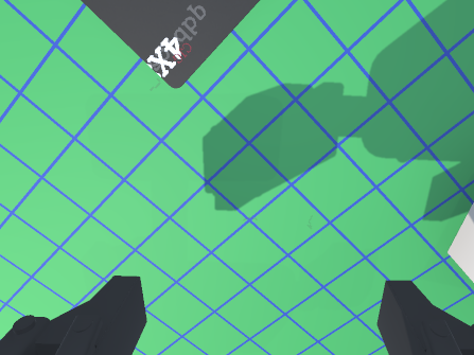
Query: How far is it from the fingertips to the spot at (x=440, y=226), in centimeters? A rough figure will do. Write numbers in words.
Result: Nine centimetres.
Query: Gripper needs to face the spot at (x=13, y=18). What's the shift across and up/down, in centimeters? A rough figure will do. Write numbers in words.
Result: Left: nine centimetres, up: nine centimetres.
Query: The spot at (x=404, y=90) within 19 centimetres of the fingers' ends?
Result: Yes.
